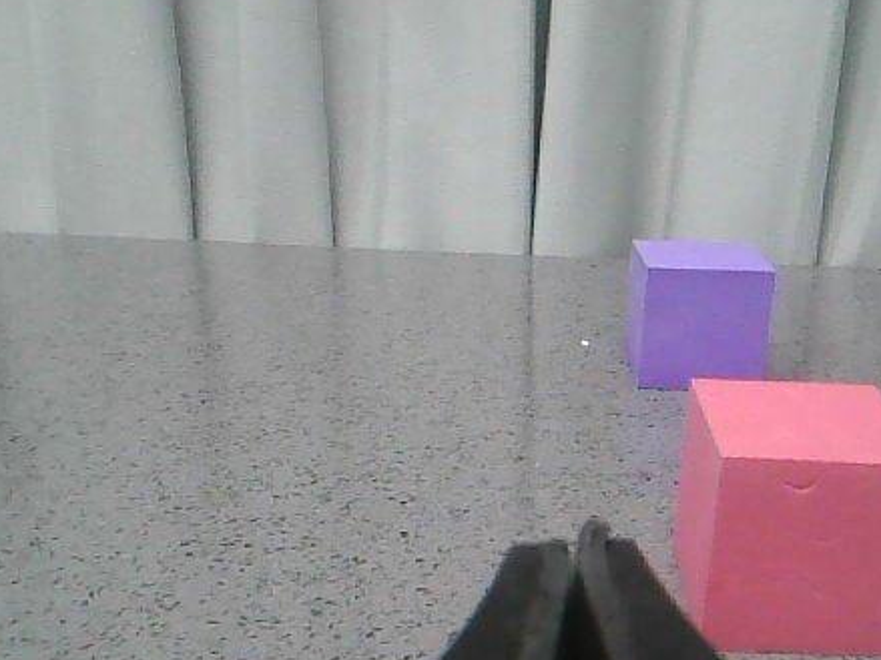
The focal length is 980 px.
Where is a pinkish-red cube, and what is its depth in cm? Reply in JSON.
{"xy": [811, 488], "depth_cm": 26.0}
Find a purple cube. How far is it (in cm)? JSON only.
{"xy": [699, 293], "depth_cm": 45.6}
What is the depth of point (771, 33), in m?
0.664
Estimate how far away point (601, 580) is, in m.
0.106
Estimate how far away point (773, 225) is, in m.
0.715
